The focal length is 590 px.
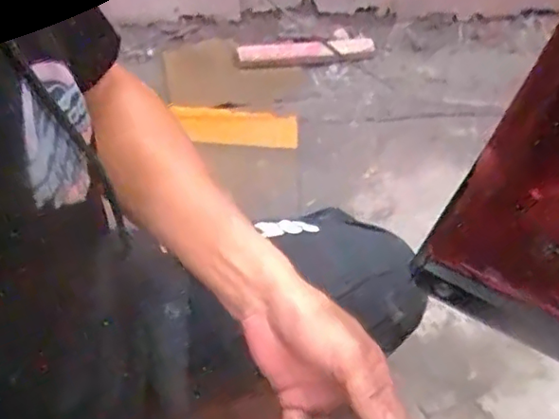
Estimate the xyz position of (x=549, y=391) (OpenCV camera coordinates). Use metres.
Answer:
(0.367, 0.246, 0.798)

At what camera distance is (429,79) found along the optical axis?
1.145 meters

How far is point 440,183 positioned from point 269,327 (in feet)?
2.377

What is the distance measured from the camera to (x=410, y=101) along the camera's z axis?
1115 millimetres

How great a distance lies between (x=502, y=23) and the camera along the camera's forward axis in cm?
119.5

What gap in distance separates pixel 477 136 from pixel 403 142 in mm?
134

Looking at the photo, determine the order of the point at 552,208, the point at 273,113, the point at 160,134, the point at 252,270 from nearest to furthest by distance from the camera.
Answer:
the point at 552,208
the point at 252,270
the point at 160,134
the point at 273,113

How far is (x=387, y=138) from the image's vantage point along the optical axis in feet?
3.583

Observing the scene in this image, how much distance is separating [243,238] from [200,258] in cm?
3.7

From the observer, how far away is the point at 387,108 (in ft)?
3.646

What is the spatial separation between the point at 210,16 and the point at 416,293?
73.0cm

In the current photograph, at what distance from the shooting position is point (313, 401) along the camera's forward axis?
42.7cm

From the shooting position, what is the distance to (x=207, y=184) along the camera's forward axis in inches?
18.27

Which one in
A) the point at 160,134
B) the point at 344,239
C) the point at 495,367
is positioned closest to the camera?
the point at 160,134

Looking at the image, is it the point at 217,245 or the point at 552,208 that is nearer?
the point at 552,208

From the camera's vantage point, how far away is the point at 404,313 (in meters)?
0.638

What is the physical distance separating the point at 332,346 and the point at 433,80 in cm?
86.3

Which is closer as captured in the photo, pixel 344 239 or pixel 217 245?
pixel 217 245

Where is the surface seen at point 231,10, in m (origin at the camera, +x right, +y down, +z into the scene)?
(-0.092, -0.382, 1.133)

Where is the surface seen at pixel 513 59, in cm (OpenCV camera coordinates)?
(47.3, -30.3, 118.8)

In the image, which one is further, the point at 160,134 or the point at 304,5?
the point at 304,5

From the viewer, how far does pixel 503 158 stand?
15.96 inches

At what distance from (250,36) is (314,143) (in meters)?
0.266
